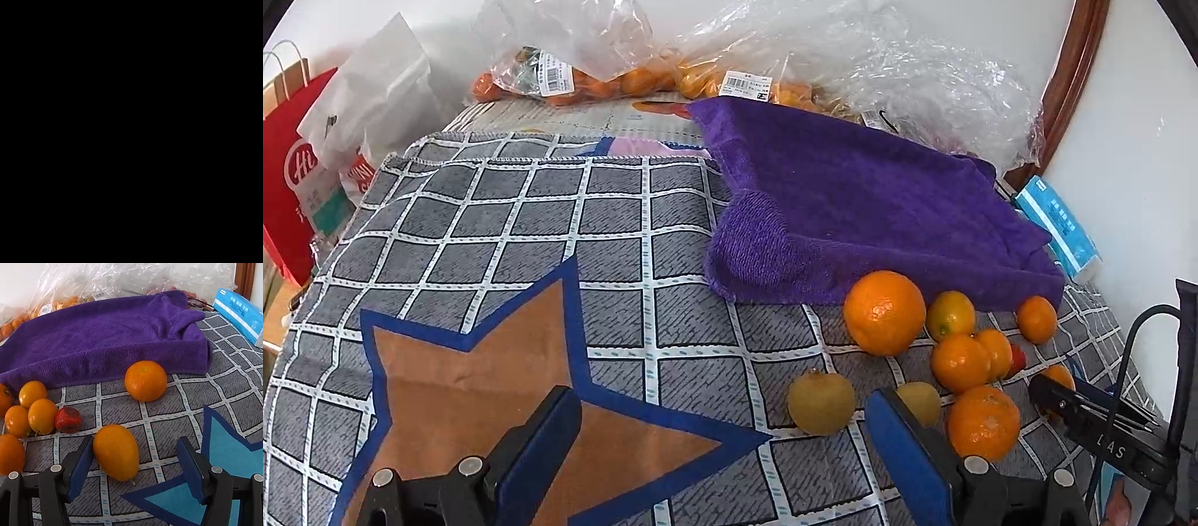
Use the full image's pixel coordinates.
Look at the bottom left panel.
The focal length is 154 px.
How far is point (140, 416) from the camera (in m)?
0.138
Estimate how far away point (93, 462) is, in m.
0.112
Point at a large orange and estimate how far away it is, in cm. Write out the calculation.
Location: (145, 380)
Opposite edges: (124, 381), (167, 381)
Span in the image = 167 - 124 = 43 px
Actual span ≈ 4.0 cm
Distance = focal length * actual span / span in the image = 154 * 4.0 / 43 = 14.3 cm
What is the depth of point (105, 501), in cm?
9.0
